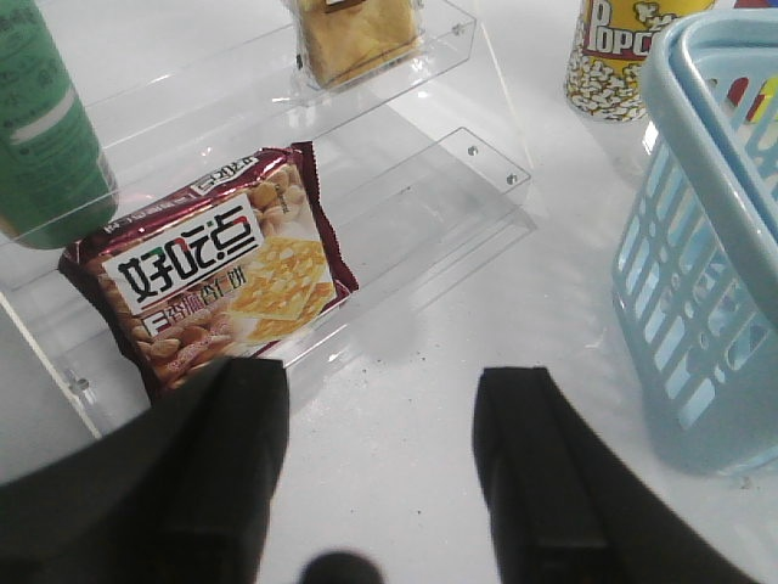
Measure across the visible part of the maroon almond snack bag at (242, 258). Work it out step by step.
Real size ≈ 13.5 cm
Edges: (110, 325), (324, 218)
Size in the image = sqrt((324 - 110)^2 + (325 - 218)^2) = 239 px
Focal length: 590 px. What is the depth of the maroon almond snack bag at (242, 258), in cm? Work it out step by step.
Distance from the camera = focal length * real size / size in the image = 590 * 13.5 / 239 = 33.3 cm
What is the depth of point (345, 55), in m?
0.39
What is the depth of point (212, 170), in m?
0.34
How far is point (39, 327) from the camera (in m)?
0.41
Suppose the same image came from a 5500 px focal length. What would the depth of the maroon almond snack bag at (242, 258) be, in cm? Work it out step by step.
Distance from the camera = focal length * real size / size in the image = 5500 * 13.5 / 239 = 310.7 cm
